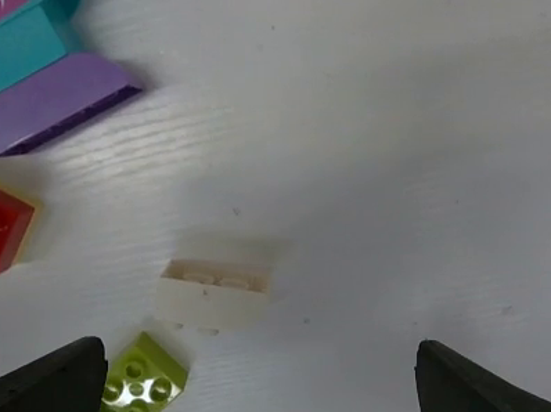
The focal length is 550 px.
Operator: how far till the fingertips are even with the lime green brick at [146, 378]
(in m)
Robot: 0.046 m.
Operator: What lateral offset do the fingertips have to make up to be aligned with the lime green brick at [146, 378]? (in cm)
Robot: Left: 5.6 cm.
